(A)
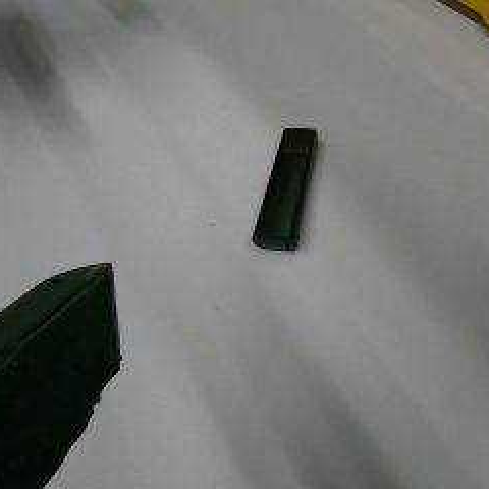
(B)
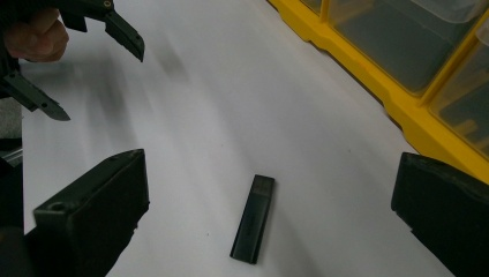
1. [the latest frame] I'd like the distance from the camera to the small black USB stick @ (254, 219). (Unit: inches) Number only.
7
